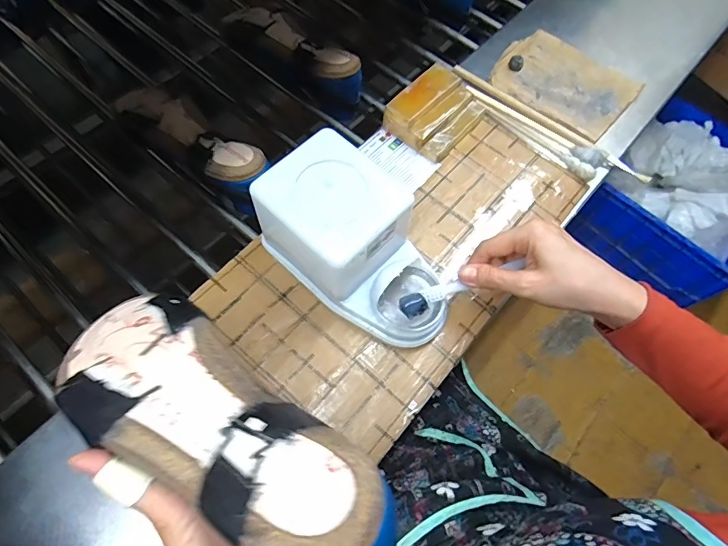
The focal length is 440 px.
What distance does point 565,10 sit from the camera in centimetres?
65.1

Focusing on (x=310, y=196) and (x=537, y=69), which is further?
(x=537, y=69)

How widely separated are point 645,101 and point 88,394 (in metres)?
0.672

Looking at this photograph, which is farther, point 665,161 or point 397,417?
point 665,161

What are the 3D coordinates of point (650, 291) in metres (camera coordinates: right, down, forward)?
(0.209, 0.014, 0.318)

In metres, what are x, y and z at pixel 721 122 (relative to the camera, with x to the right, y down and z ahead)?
(0.978, -0.412, 1.194)

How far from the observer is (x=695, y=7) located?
0.697 m

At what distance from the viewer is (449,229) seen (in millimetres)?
467

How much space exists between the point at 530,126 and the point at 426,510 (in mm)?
443

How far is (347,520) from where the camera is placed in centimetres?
18.1

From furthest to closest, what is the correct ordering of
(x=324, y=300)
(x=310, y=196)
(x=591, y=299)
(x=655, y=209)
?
(x=655, y=209) > (x=324, y=300) > (x=310, y=196) > (x=591, y=299)

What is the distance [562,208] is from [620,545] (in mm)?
374

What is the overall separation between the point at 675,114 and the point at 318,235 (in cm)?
137.1

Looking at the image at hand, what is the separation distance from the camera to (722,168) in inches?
43.23

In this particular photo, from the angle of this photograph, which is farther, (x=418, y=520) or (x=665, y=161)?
(x=665, y=161)

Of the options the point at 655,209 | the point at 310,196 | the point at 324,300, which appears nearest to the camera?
the point at 310,196

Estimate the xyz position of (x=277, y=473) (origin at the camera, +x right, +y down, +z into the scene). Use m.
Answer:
(-0.039, 0.092, 0.198)

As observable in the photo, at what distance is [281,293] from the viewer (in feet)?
1.411

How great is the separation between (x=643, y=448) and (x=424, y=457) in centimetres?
102.2

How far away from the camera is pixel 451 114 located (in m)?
0.507

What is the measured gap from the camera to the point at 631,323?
322 millimetres

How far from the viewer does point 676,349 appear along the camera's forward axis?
1.029 ft

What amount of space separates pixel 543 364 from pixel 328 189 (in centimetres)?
120.2
